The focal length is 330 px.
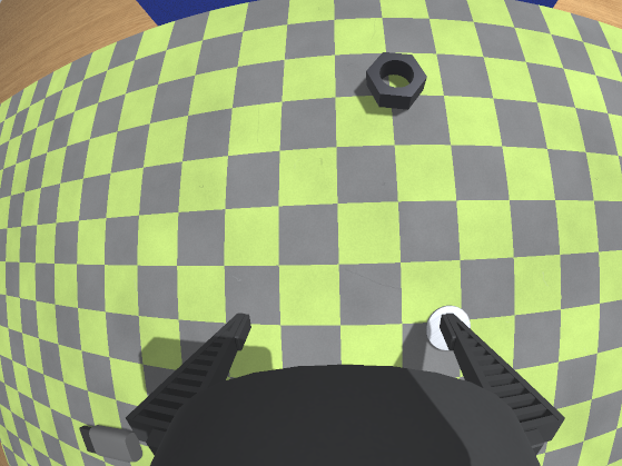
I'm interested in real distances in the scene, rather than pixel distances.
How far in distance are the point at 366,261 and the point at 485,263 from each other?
57mm

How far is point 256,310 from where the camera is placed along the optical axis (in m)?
0.152

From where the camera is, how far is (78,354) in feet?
0.556

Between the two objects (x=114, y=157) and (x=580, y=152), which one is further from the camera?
(x=114, y=157)

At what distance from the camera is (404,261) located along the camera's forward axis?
0.143 metres

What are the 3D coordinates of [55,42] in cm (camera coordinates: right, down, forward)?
(-181.8, -129.8, 150.5)

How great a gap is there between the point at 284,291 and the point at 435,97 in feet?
0.405

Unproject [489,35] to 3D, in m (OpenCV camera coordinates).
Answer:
(0.102, -0.119, 0.147)

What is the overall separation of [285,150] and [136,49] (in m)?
0.151

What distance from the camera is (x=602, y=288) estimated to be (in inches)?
4.79

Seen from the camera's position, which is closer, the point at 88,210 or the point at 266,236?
the point at 266,236

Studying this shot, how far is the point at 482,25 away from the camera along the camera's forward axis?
14.9cm

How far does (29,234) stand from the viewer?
189 millimetres

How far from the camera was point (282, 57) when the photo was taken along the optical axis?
0.166 m

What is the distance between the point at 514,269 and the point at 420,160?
2.76 inches

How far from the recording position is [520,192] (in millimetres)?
136

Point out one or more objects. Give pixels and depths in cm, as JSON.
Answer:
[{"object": "nut", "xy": [401, 69], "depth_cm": 14.7}, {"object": "coin", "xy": [434, 325], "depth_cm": 13.5}, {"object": "plug", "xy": [111, 443], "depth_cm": 14.5}]
